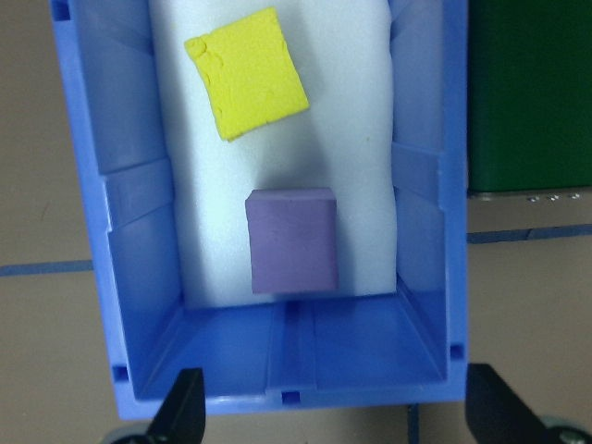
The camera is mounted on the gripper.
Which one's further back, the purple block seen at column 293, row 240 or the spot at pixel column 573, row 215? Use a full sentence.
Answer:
Out of the purple block seen at column 293, row 240 and the spot at pixel column 573, row 215, the one further from the camera is the spot at pixel column 573, row 215.
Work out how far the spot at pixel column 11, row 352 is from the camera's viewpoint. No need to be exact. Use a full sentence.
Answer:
Relative to the camera, the spot at pixel column 11, row 352 sits at a depth of 39 cm.
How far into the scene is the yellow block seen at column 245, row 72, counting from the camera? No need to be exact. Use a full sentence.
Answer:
Seen from the camera, the yellow block seen at column 245, row 72 lies at a depth of 28 cm.
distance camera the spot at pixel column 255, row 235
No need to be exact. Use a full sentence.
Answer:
In camera coordinates, the spot at pixel column 255, row 235 has a depth of 28 cm.
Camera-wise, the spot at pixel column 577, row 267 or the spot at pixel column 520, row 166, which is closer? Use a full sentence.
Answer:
Looking at the spot at pixel column 577, row 267 and the spot at pixel column 520, row 166, what sits nearer the lens is the spot at pixel column 520, row 166.
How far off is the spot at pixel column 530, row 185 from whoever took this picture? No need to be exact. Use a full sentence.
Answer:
From the look of it, the spot at pixel column 530, row 185 is 29 cm from the camera.
